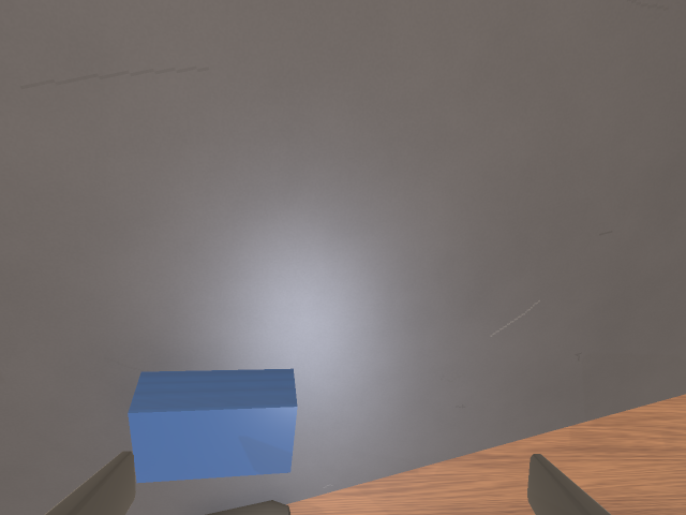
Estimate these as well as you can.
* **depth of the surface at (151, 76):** 119 millimetres
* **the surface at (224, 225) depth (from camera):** 142 millimetres
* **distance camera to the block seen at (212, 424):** 154 millimetres
